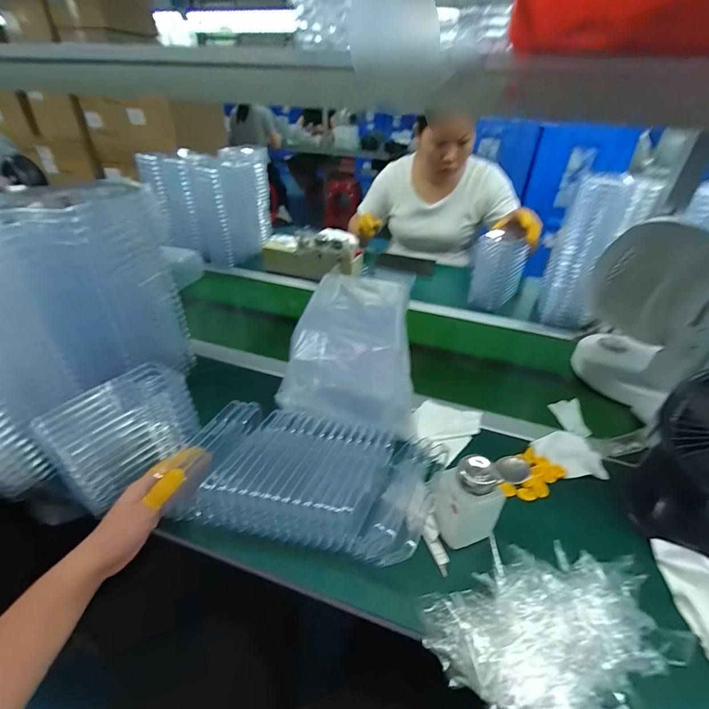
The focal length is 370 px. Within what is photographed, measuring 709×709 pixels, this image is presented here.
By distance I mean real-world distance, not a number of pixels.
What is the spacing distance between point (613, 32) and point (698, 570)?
1.740ft

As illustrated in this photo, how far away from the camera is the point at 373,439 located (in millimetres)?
469

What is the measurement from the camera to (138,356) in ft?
1.70

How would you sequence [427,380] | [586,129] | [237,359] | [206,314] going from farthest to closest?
1. [586,129]
2. [427,380]
3. [206,314]
4. [237,359]

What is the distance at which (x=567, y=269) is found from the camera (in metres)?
0.83

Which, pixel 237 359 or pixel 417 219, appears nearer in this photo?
pixel 237 359

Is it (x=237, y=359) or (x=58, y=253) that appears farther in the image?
(x=237, y=359)

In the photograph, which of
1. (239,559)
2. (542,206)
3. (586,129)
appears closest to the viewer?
(239,559)

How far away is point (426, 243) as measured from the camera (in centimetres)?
128.4

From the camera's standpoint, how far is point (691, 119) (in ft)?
1.21

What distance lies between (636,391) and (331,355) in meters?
0.54

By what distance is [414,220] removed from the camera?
126.1cm

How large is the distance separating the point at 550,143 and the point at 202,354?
2056 mm

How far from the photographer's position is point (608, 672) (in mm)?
283

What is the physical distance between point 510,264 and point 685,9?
60.7 cm

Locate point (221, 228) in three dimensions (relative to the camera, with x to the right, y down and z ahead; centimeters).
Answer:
(-42.4, -40.1, 117.2)

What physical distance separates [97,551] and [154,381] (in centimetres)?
19.4

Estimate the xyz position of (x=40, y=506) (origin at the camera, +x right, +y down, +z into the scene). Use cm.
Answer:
(-49.3, 23.9, 57.8)

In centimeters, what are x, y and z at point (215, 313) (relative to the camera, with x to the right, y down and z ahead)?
(-34.5, -10.3, 91.3)

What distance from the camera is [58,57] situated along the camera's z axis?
1.644ft

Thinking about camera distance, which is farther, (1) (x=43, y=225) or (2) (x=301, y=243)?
(2) (x=301, y=243)

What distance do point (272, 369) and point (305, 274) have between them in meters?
0.42

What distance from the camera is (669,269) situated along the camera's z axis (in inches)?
22.84
